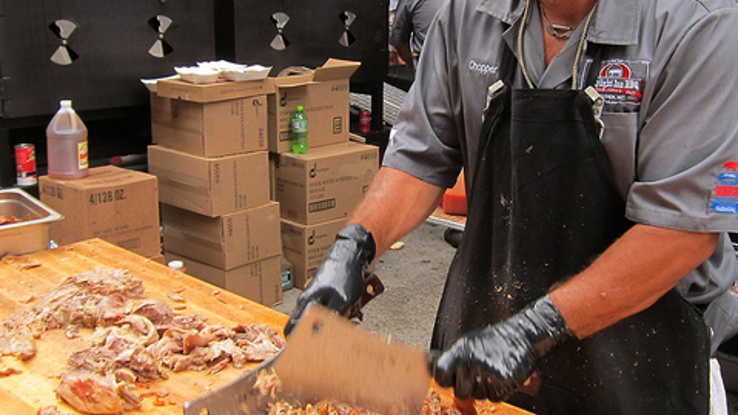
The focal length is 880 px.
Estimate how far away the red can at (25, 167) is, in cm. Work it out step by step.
Edge pixels: (24, 143), (27, 187)
True span ~ 24.6 cm
Span in the image = sqrt((27 - 24)**2 + (187 - 143)**2) = 44 px
Distance from the camera = focal length * true span / span in the image = 880 * 24.6 / 44 = 492.0 cm
